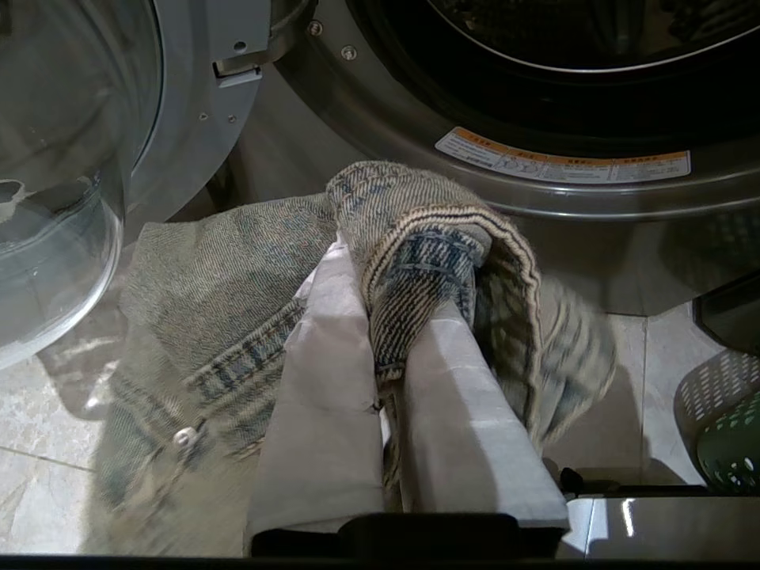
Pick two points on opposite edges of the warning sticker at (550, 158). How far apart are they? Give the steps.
True size ≈ 24.8 cm
Edges: (435, 146), (689, 173)
Size in pixels = sqrt((689 - 435)^2 + (173 - 146)^2) = 255 px
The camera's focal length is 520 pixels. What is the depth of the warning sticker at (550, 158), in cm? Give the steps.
Depth = focal length * true size / size in pixels = 520 * 24.8 / 255 = 50.6 cm
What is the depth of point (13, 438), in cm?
76.9
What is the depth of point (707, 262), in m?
0.618
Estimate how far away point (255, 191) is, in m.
0.653
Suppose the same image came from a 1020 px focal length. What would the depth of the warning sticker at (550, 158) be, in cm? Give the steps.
Depth = focal length * true size / size in pixels = 1020 * 24.8 / 255 = 99.2 cm
